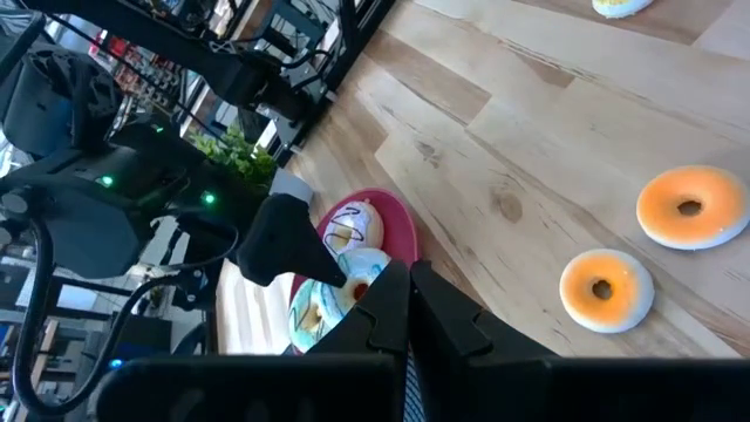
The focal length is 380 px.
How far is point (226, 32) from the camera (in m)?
1.542
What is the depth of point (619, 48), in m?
0.286
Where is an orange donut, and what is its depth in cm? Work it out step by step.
Pixel: (691, 212)
Edge pixels: (693, 165), (693, 249)
Size in the image = 249 - 165 = 84 px
Actual size ≈ 4.8 cm
Depth = focal length × actual size / size in the image = 380 × 4.8 / 84 = 21.7 cm
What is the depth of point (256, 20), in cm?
142.2
